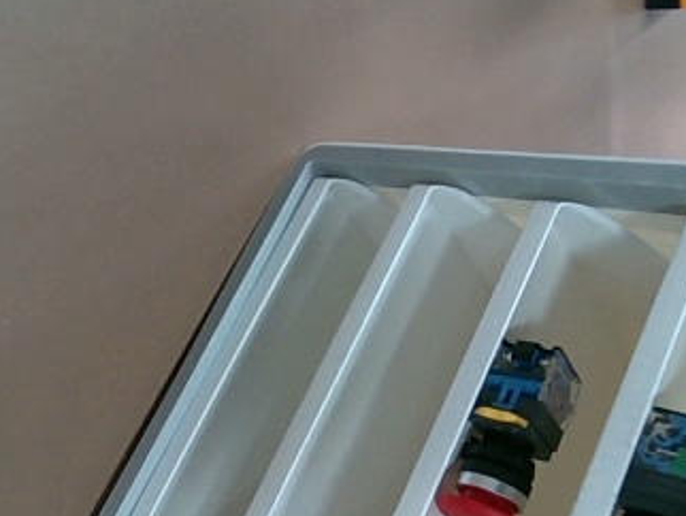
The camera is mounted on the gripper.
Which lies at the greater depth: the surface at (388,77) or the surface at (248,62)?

surface at (388,77)

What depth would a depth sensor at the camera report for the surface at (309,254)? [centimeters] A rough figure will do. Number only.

44

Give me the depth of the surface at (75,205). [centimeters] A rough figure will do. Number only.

36

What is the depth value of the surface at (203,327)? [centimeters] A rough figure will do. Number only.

43

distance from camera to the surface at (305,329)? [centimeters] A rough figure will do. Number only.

44

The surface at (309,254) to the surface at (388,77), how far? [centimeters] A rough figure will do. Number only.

14

